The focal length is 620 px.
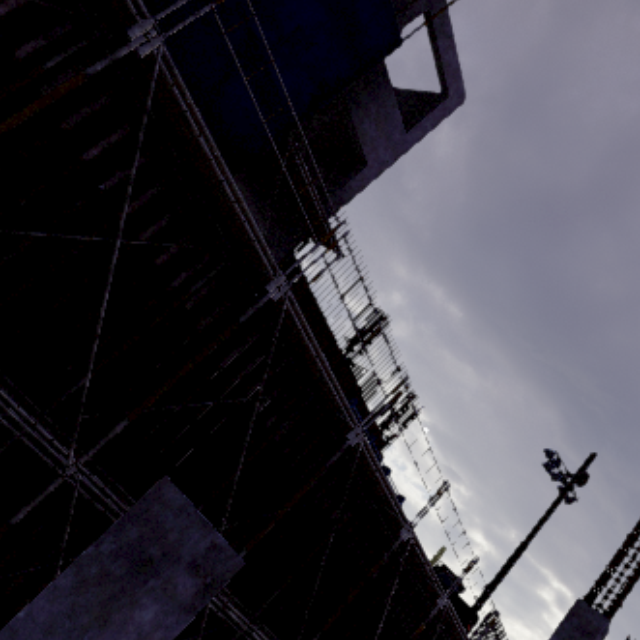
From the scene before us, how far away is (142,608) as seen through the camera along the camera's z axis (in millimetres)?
3979

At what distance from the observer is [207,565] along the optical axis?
4.24m

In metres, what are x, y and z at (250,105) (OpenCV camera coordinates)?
(-1.57, -4.79, 13.57)

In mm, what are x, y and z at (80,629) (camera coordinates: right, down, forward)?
(-1500, 1921, 3872)

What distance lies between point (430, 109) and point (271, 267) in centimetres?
1286

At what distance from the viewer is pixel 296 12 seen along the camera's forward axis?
1346 centimetres

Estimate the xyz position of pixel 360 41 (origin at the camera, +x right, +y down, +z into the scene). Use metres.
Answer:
(0.97, -6.81, 14.92)

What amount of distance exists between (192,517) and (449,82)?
744 inches

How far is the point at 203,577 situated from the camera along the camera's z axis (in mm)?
4257

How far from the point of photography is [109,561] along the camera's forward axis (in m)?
4.15

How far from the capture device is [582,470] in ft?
97.0

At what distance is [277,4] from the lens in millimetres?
13084

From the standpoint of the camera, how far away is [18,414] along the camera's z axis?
7.62 meters

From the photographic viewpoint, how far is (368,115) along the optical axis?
59.8 feet
